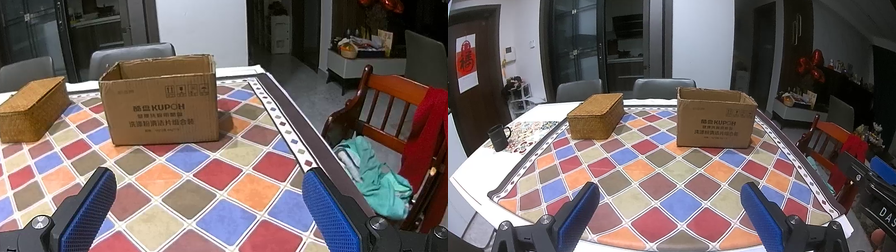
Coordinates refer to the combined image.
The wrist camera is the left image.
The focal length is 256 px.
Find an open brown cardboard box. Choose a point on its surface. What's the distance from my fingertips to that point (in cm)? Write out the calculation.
Where the fingertips would meet: pixel (211, 166), depth ~ 12.9 cm
Open brown cardboard box: pixel (164, 101), depth ~ 47.3 cm
Ahead = object depth - fingertip depth = 47.3 - 12.9 = 34.4 cm
Right of the fingertips ~ -8.5 cm
Down from the fingertips ~ -2.7 cm
Distance = sqrt(ahead**2 + right**2 + down**2) = sqrt(34.4**2 + (-8.5)**2 + (-2.7)**2) = 35.5 cm
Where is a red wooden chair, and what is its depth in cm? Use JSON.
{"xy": [411, 88], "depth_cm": 55.6}
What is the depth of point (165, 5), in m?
1.54
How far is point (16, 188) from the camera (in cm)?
37.8
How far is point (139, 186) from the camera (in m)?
0.40
